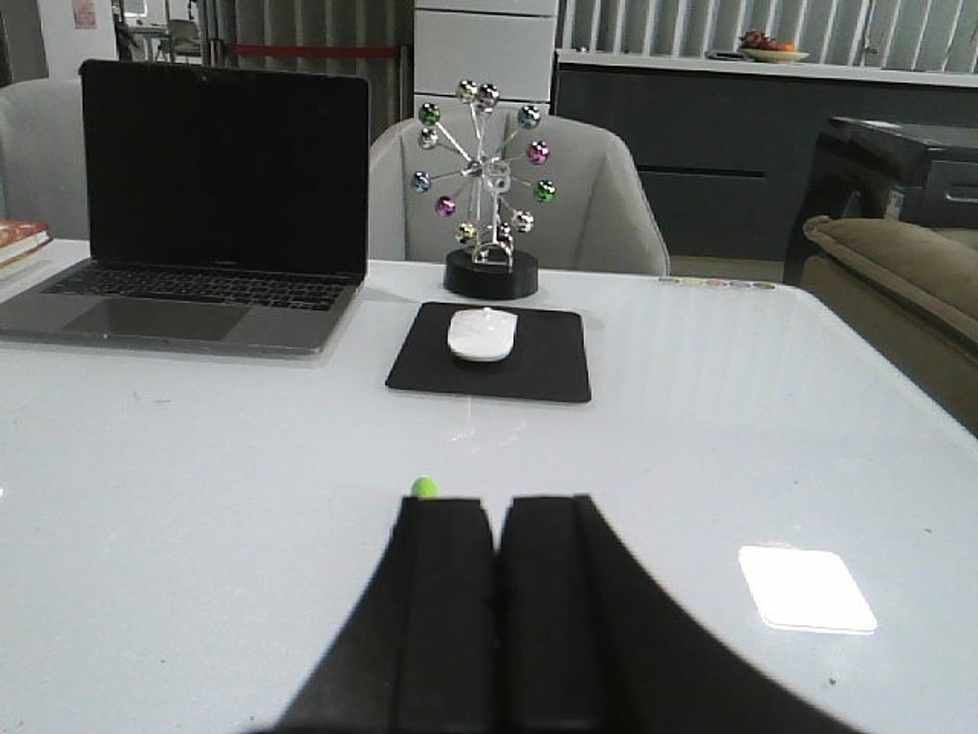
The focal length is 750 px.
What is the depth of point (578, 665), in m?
0.084
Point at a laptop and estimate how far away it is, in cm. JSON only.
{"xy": [229, 172], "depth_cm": 79.0}
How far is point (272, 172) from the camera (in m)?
0.788
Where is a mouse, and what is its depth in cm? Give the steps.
Location: (480, 332)
Endpoints: (448, 334), (514, 334)
Apparent size = 514 - 448 = 66 px
Actual size ~ 5.6 cm
Distance = focal length * actual size / apparent size = 750 * 5.6 / 66 = 63.6 cm
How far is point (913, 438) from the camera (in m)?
0.560
